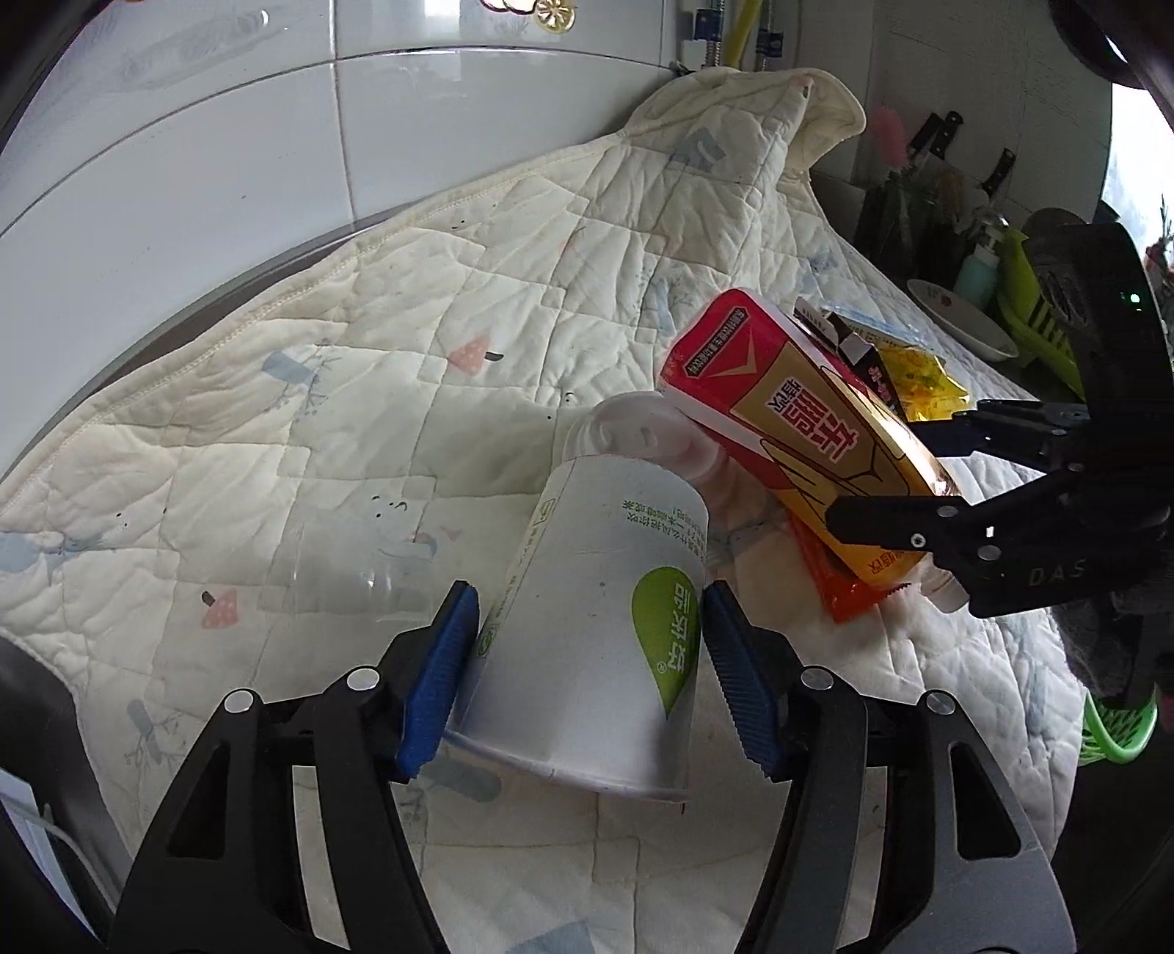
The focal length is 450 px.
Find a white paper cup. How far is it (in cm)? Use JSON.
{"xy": [580, 674], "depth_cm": 8.3}
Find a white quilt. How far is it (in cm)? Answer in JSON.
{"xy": [409, 385], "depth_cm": 24.9}
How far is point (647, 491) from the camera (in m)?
0.120
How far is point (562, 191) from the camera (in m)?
0.284
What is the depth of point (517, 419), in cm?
25.7
